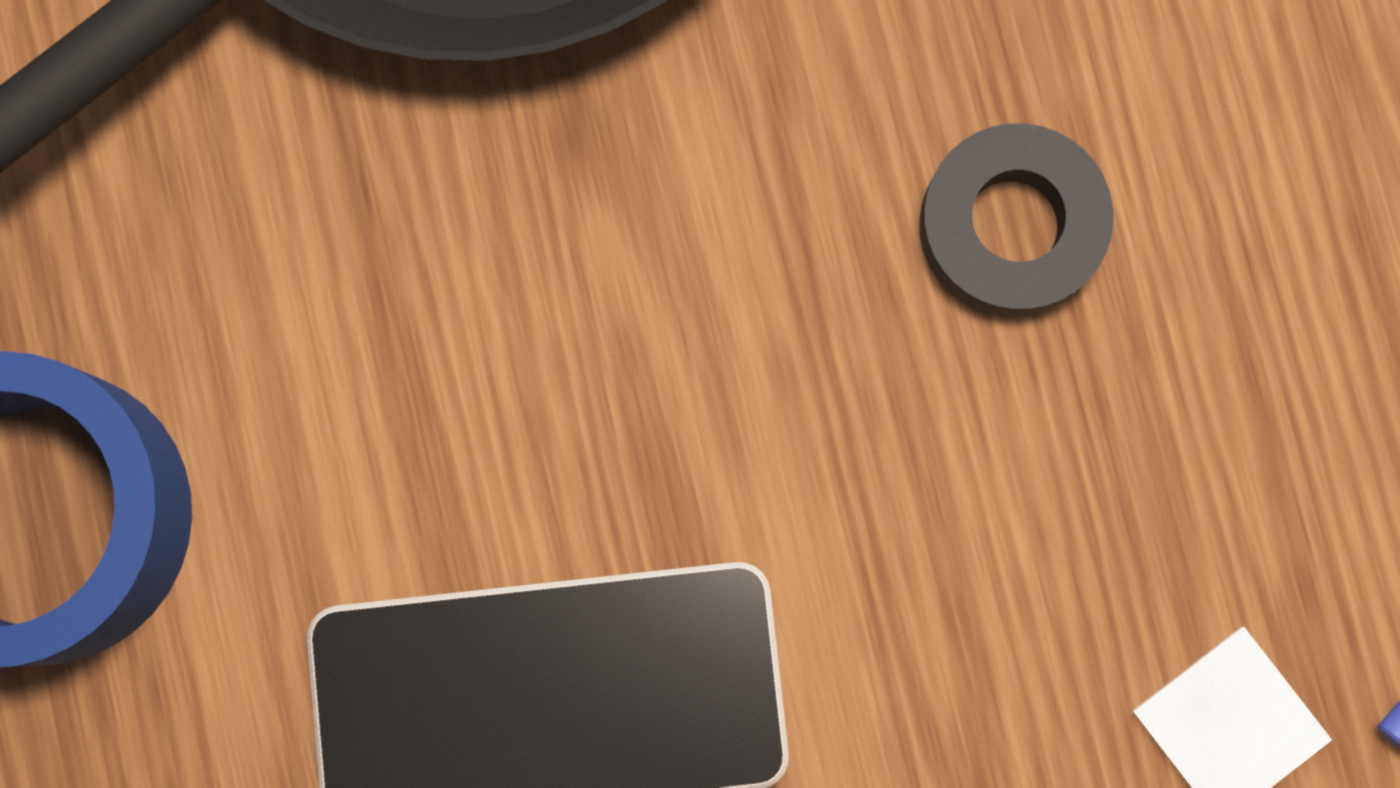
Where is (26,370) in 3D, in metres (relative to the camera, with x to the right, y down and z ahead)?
(-0.219, -0.008, 0.672)

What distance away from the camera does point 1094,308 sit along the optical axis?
720 mm

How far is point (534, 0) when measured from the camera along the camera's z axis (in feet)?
2.40

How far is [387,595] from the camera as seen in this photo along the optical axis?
0.71 m

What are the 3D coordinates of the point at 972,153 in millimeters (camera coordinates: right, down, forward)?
(93, -82, 707)

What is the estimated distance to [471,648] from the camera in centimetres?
70.0

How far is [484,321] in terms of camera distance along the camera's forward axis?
0.72 meters

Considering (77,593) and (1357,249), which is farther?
(1357,249)

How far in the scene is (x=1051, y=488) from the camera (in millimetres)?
713

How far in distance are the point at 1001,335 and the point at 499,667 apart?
0.680 ft

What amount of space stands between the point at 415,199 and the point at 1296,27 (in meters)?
0.32

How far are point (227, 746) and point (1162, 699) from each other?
0.32m

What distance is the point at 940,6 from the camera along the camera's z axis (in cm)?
73.3

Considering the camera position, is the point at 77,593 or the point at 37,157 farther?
the point at 37,157

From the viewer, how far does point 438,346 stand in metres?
0.72

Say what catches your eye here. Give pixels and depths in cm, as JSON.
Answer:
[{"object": "phone", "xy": [555, 685], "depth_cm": 69.8}]

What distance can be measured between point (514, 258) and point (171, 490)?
0.14m
